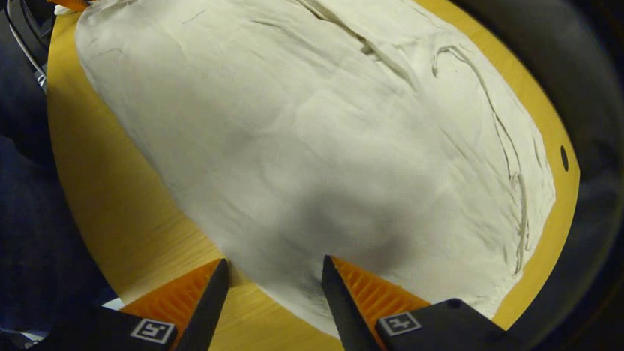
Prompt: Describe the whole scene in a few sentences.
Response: A large off-white piece of fabric with some wrinkles and narrow strips lies across a yellowish wooden table with a curved edge. Two orange and black gripper fingers with square black-and-white markers reach in from the bottom. The surroundings are dark, with dark blue material at the left.

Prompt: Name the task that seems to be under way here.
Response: Handling or folding a cloth item

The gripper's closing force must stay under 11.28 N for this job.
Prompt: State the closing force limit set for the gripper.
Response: 11.28 N

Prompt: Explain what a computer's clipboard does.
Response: It temporarily holds copied or cut data so that it can be pasted somewhere else.

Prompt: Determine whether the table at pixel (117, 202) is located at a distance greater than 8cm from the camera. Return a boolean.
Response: True

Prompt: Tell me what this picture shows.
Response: It shows a pale cloth spread on a yellow wooden table, seen from above a gripper with orange fingers.

